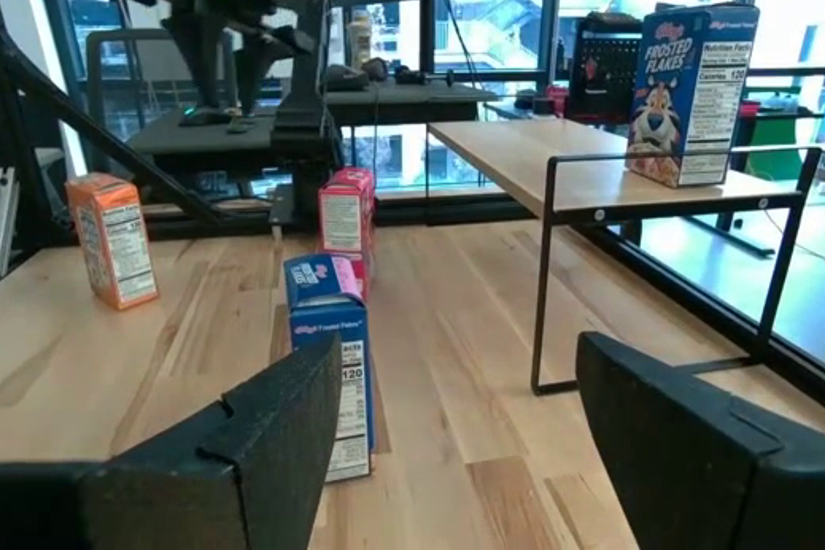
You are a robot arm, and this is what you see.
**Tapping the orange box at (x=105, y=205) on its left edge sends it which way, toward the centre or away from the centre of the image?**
toward the centre

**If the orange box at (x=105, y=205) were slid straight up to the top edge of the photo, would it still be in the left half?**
yes

